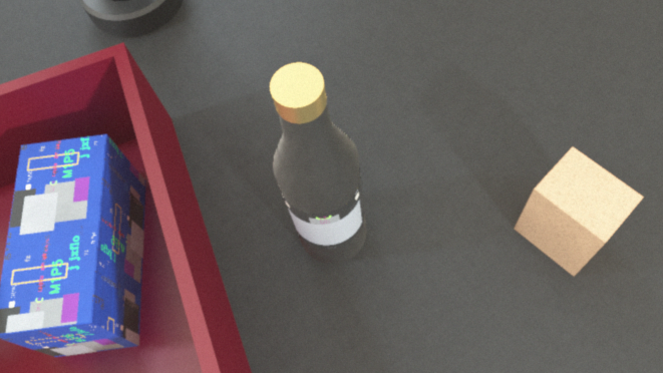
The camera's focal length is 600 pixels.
i need the depth for the box at pixel column 73, row 250
In cm, please. Reply in plain English.
=> Roughly 45.8 cm.
i need the depth for the bottle at pixel column 317, row 167
In cm, please. Reply in plain English.
=> Roughly 38.5 cm.
i need the depth for the point at column 98, row 182
In cm, please. Reply in plain English.
=> Roughly 48.0 cm.
i need the depth for the point at column 323, row 134
In cm, please. Reply in plain English.
=> Roughly 36.4 cm.
i need the depth for the point at column 173, row 161
In cm, please. Reply in plain English.
=> Roughly 51.6 cm.
